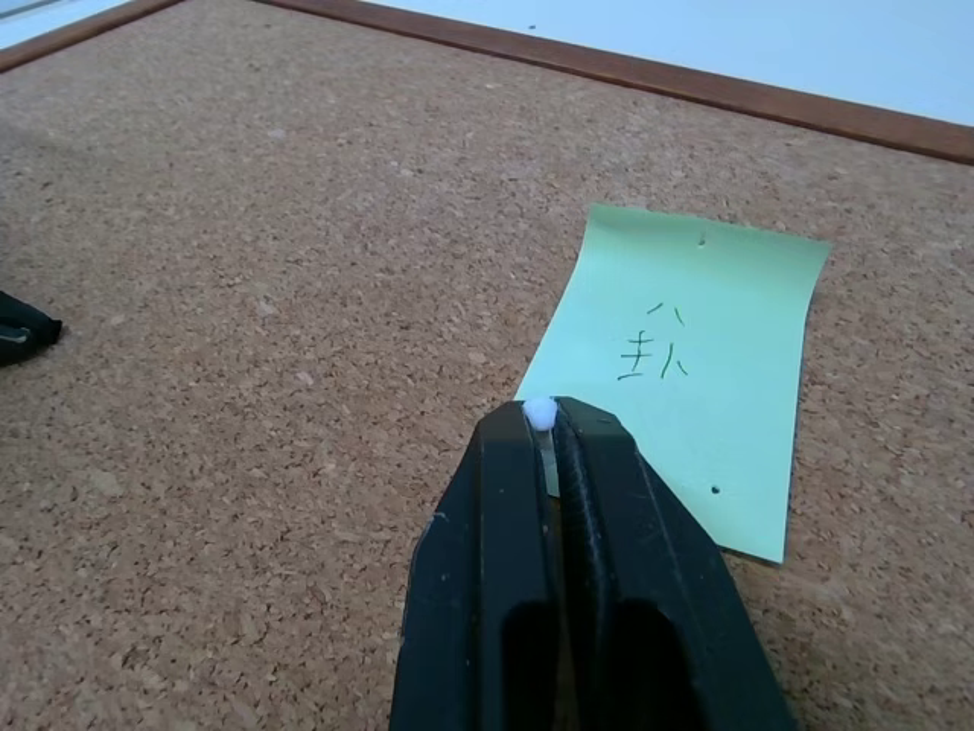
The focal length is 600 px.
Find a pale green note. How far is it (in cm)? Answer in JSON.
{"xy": [693, 366], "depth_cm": 11.9}
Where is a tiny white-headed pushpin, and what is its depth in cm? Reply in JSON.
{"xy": [537, 410], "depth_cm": 9.9}
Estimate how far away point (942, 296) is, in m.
0.128
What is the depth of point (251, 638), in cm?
9.1
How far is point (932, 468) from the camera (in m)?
0.102
